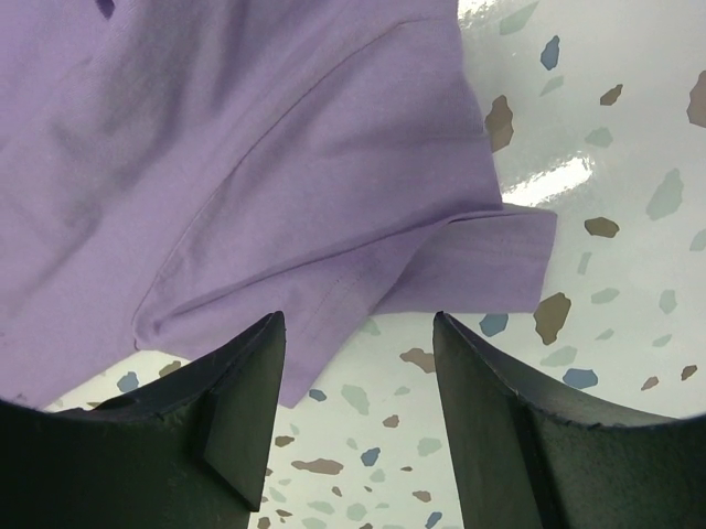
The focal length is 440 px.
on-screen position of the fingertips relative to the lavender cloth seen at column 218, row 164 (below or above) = below
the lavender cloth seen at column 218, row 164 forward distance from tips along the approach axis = 0.082 m
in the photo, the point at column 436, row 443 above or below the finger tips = below
